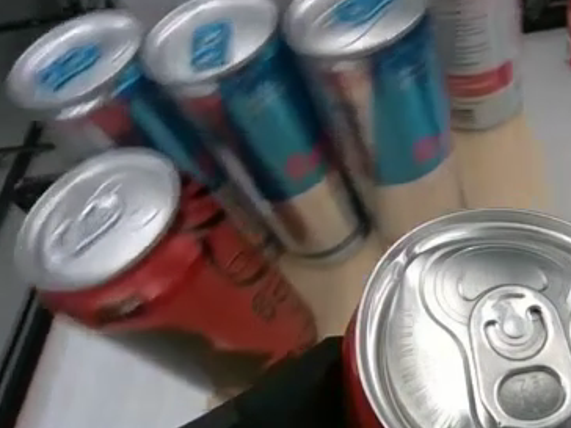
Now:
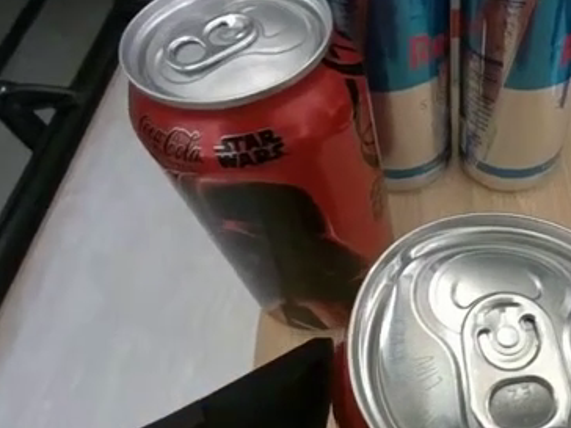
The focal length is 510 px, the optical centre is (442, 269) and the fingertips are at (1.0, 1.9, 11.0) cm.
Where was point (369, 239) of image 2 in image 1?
[267, 336]
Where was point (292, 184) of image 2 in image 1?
[172, 323]
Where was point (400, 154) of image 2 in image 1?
[316, 240]
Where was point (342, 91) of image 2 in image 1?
[194, 245]
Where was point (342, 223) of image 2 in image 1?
[231, 335]
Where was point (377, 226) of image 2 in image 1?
[273, 324]
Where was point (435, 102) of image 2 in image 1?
[334, 193]
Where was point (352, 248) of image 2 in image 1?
[251, 348]
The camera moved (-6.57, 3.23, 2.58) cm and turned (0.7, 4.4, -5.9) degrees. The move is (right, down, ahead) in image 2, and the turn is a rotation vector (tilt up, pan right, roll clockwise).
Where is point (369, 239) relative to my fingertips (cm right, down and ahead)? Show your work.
Match in image 1: (267, 336)
Lens distortion: small
Corrected for the turn = (267, 336) rotated by (-0.7, -4.4, 5.9) degrees = (215, 323)
Shift in x = 215 - 369 = -154 px
Pixels from centre = 215 - 442 = -227 px
Depth = (focal length * move right - pixels from centre * move ahead) / shift = (510 * (-6.57) - (-227) * 2.58) / (-154) = (-3350.7 - (-585.66)) / (-154) = -2765.04 / (-154) = 18.0 cm
Right of the camera = (x - centre x) * depth / focal length = (369 - 442) * 18.0 / 510 = -2.6 cm
Down from the camera = (y - centre y) * depth / focal length = (239 - 269) * 18.0 / 510 = -1.1 cm
Offset = (right, down, depth) - fingertips = (-2.6, -1.1, 18.0) - (1.0, 1.9, 11.0) = (-3.6, -3.0, 7.0) cm
If I closed now, would that point be between the fingertips? no
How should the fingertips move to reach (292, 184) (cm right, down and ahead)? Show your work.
Match in image 1: (172, 323)
Lens distortion: small
Corrected for the turn = (172, 323) rotated by (-0.7, -4.4, 5.9) degrees = (115, 300)
Shift in x = 115 - 292 = -177 px
Pixels from centre = 115 - 442 = -327 px
Depth = (focal length * move right - pixels from centre * move ahead) / shift = (510 * (-6.57) - (-327) * 2.58) / (-177) = (-3350.7 - (-843.66)) / (-177) = -2507.04 / (-177) = 14.2 cm
Right of the camera = (x - centre x) * depth / focal length = (292 - 442) * 14.2 / 510 = -4.2 cm
Down from the camera = (y - centre y) * depth / focal length = (184 - 269) * 14.2 / 510 = -2.4 cm
Offset = (right, down, depth) - fingertips = (-4.2, -2.4, 14.2) - (1.0, 1.9, 11.0) = (-5.2, -4.3, 3.2) cm
If I closed now, would that point be between the fingertips? no
